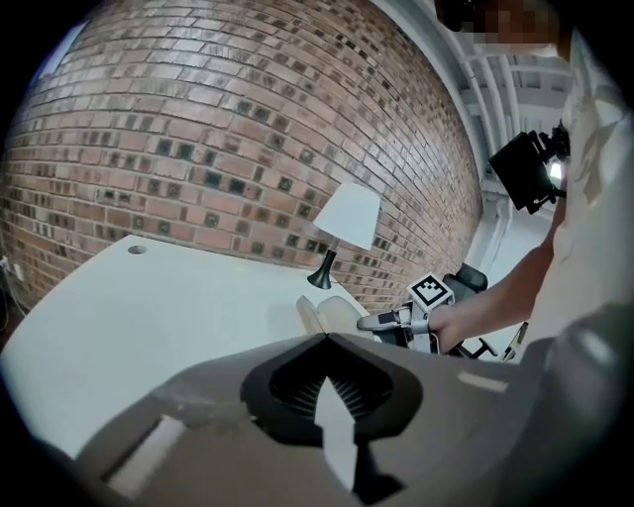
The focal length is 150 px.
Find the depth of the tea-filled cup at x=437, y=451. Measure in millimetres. not in this picture
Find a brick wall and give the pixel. x=217, y=148
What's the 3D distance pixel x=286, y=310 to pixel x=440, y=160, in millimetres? 1288mm
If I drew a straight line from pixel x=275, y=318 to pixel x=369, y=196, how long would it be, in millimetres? 412mm
